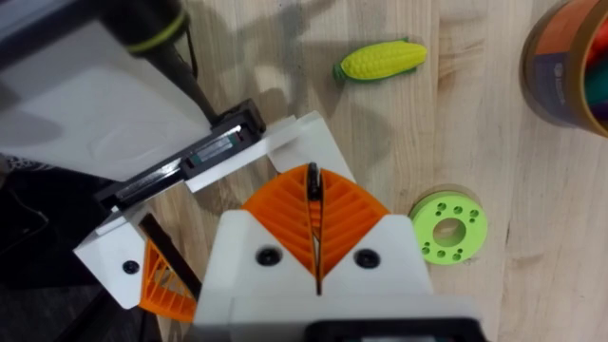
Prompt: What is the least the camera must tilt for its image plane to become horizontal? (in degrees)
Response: 19

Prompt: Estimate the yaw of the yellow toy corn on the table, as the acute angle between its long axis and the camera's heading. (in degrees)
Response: 71

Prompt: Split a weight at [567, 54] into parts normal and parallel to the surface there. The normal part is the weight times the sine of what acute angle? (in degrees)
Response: 4

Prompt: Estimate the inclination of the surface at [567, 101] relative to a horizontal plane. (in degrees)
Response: 87

